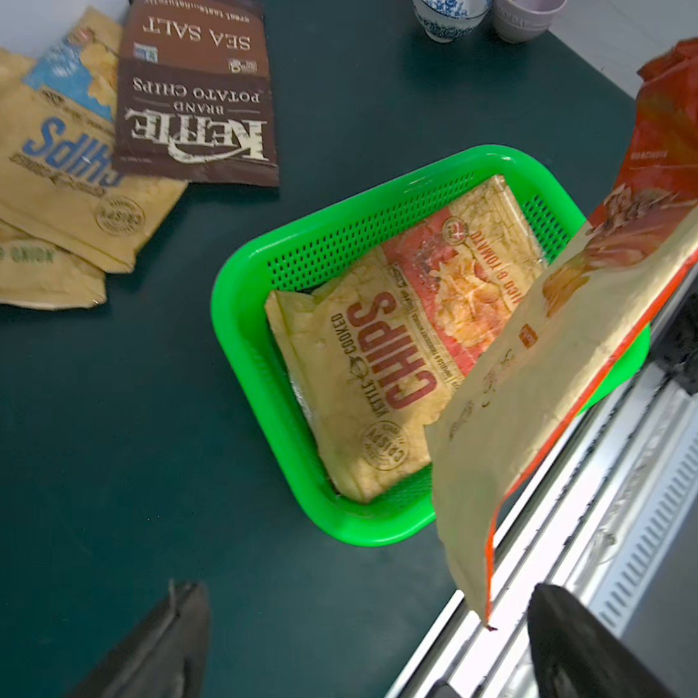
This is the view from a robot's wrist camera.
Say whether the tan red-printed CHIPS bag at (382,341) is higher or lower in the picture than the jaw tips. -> higher
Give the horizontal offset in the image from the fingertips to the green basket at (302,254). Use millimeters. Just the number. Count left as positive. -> +63
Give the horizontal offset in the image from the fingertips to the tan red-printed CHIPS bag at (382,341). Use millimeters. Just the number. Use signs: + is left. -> -12
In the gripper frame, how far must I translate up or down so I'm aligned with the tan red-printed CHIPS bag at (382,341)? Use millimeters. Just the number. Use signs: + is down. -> +74
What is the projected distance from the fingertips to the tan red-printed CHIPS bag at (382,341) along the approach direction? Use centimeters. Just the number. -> 31.5
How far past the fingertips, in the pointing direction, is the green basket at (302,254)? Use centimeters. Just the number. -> 33.5
